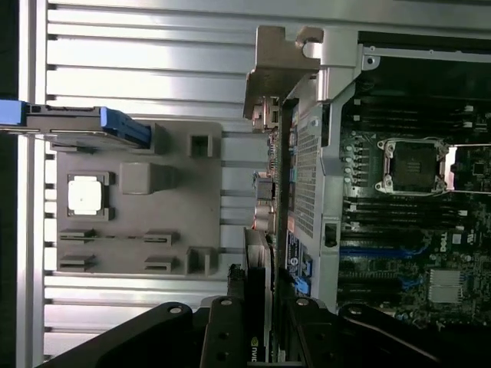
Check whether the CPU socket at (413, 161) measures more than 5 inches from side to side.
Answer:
No.
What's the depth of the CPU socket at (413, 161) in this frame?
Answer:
It's roughly 39.9 centimetres from the lens.
